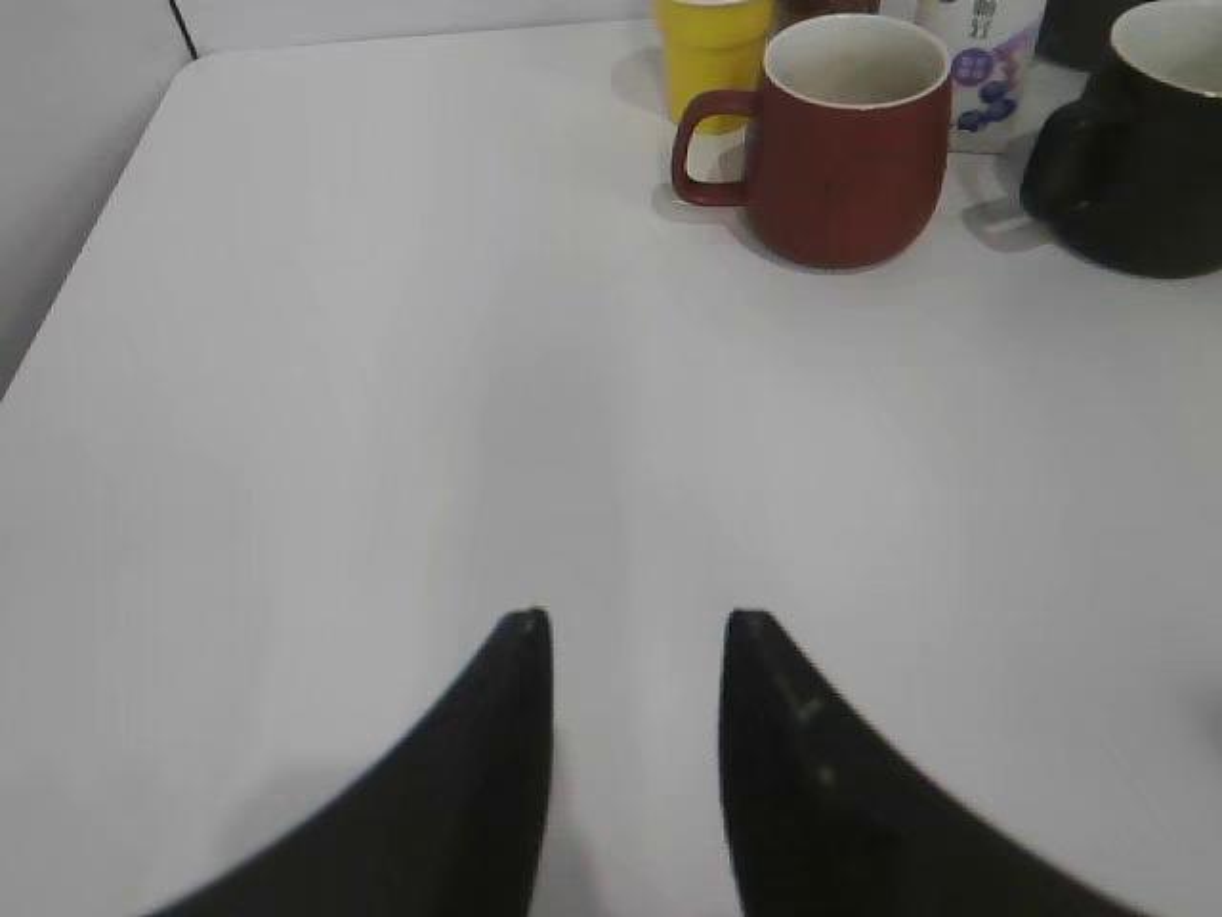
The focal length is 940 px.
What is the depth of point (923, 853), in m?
0.069
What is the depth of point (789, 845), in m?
0.081
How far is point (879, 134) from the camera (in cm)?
37.2
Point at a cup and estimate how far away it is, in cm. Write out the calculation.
Position in the image: (837, 190)
Edges: (688, 109), (945, 160)
Size in the image = √((945 − 688)² + (160 − 109)²) = 262 px
True size ≈ 11.3 cm
Distance = focal length × true size ÷ size in the image = 940 × 11.3 ÷ 262 = 40.5 cm
